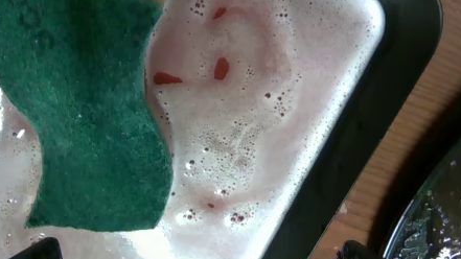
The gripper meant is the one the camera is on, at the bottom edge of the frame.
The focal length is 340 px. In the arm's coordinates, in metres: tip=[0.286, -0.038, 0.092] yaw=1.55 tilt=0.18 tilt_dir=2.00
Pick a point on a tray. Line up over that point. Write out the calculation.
Tray: at (292, 147)
Spot straight below the gripper: (167, 134)
Offset right in the image ≈ 0.074 m
Offset up in the image ≈ -0.013 m
Image right, in the arm's axes = (cos(yaw), sin(yaw)) = (cos(1.55), sin(1.55)) = (0.021, 1.000)
Image up, in the arm's axes = (-sin(yaw), cos(yaw)) = (-1.000, 0.021)
Move = offset right * image right + offset up * image up = 0.074 * (0.021, 1.000) + (-0.013) * (-1.000, 0.021) = (0.015, 0.074) m
New position = tip + move = (0.286, -0.038) + (0.015, 0.074) = (0.301, 0.036) m
Length of the move = sqrt(0.015^2 + 0.074^2) = 0.076 m
Lined up already (within 0.02 m)? 0.076 >= 0.02, so no
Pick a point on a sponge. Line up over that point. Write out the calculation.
Sponge: at (89, 106)
Spot straight below the gripper: (167, 134)
Offset right in the image ≈ -0.035 m
Offset up in the image ≈ 0.025 m
Image right, in the arm's axes = (cos(yaw), sin(yaw)) = (cos(1.55), sin(1.55)) = (0.021, 1.000)
Image up, in the arm's axes = (-sin(yaw), cos(yaw)) = (-1.000, 0.021)
Move = offset right * image right + offset up * image up = -0.035 * (0.021, 1.000) + 0.025 * (-1.000, 0.021) = (-0.026, -0.034) m
New position = tip + move = (0.286, -0.038) + (-0.026, -0.034) = (0.260, -0.072) m
Length of the move = sqrt((-0.026)^2 + (-0.034)^2) = 0.043 m
Lined up already (within 0.02 m)? 0.043 >= 0.02, so no
